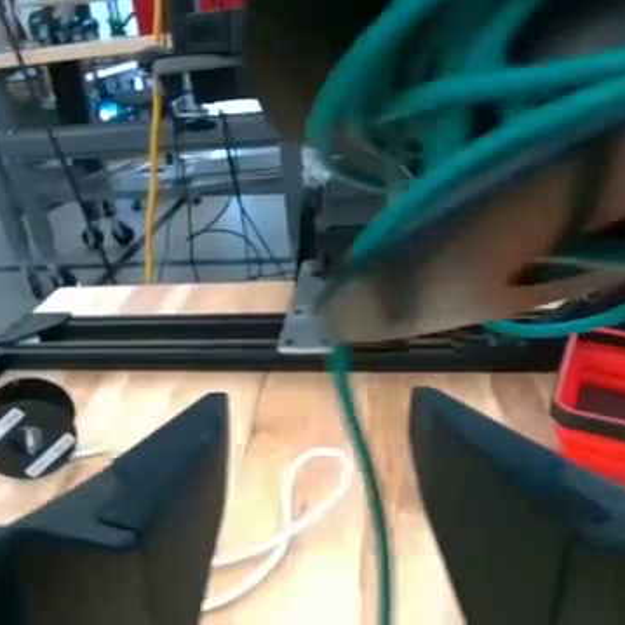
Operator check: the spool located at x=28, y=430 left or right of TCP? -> Left.
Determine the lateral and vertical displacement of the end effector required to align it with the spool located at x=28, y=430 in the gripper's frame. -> Left: 18.6 cm, down: 15.8 cm.
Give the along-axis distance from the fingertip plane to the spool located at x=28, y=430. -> Roughly 25.2 cm.
